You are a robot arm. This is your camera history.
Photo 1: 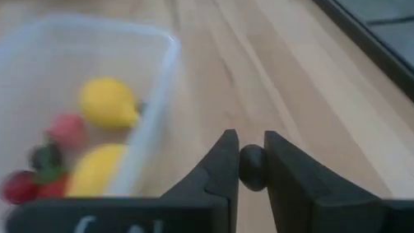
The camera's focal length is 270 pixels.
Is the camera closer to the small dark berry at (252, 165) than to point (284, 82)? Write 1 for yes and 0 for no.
1
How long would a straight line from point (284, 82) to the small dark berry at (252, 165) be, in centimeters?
The Euclidean distance from point (284, 82) to the small dark berry at (252, 165) measures 22.7 centimetres.
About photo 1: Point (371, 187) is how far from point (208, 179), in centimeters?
The straight-line distance between point (208, 179) and point (371, 187) is 21.8 centimetres.
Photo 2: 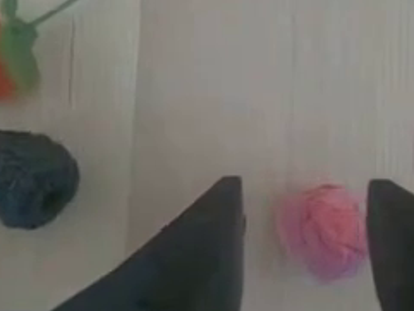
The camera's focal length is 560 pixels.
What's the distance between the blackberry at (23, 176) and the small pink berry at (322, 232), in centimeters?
Straight-line distance, the blackberry at (23, 176) to the small pink berry at (322, 232): 8.0 centimetres.
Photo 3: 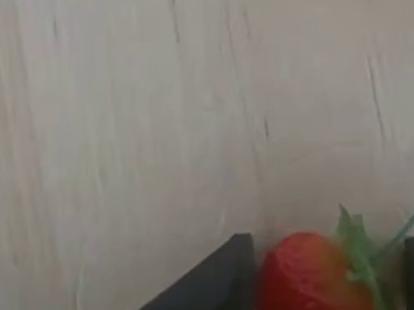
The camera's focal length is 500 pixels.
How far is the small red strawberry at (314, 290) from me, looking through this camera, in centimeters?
The small red strawberry at (314, 290) sits 8.9 centimetres from the camera.
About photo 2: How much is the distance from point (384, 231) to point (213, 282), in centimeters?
Straight-line distance, point (384, 231) to point (213, 282): 3.5 centimetres.
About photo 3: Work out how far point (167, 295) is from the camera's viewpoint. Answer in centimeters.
The distance between the lens and point (167, 295) is 7.5 centimetres.
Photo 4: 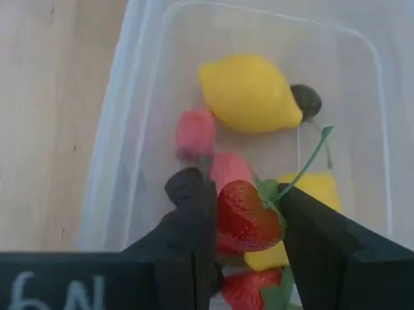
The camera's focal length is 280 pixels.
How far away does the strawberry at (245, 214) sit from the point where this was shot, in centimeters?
Relative to the camera, the strawberry at (245, 214) sits at a depth of 9.3 centimetres.
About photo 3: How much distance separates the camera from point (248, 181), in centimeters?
Looking through the camera, point (248, 181) is about 10.4 centimetres away.
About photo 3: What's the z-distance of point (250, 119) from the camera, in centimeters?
From where the picture was taken, point (250, 119) is about 10.6 centimetres away.
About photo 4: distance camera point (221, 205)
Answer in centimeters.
Measured from the camera, point (221, 205) is 9.7 centimetres away.
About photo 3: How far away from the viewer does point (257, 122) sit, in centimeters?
From where the picture was taken, point (257, 122) is about 10.6 centimetres away.
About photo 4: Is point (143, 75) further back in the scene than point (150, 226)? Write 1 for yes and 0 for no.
1
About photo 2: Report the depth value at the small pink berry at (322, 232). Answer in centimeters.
Measured from the camera, the small pink berry at (322, 232) is 15.5 centimetres away.
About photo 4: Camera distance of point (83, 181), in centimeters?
The photo places point (83, 181) at a depth of 16.7 centimetres.
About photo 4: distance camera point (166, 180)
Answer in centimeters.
Measured from the camera, point (166, 180) is 17.3 centimetres away.
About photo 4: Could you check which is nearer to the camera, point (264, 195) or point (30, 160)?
Looking at point (264, 195) and point (30, 160), the camera sits closer to point (264, 195).
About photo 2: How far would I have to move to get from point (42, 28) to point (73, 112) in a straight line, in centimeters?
From point (42, 28) to point (73, 112) it is 2.5 centimetres.
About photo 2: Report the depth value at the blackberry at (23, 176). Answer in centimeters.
From the lens, the blackberry at (23, 176) is about 13.9 centimetres away.
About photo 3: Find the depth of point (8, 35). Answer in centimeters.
The range from the camera to point (8, 35) is 11.9 centimetres.
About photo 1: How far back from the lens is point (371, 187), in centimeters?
The distance from the camera to point (371, 187) is 22.7 centimetres.
